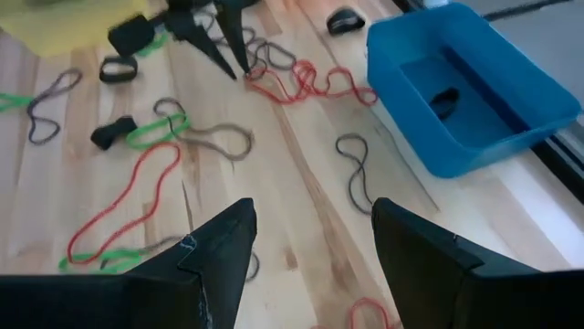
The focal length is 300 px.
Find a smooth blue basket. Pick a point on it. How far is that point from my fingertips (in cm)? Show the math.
Where the fingertips would meet: pixel (319, 212), depth ≈ 10.9 cm
Smooth blue basket: pixel (439, 50), depth ≈ 38.3 cm
Forward = object depth - fingertip depth = 38.3 - 10.9 = 27.4 cm
Right of the fingertips ≈ 18.3 cm
Down from the fingertips ≈ -16.2 cm
Distance = sqrt(forward^2 + right^2 + down^2) = sqrt(27.4^2 + 18.3^2 + (-16.2)^2) = 36.7 cm
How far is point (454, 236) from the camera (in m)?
0.08
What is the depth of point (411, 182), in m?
0.30
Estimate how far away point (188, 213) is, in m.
0.29
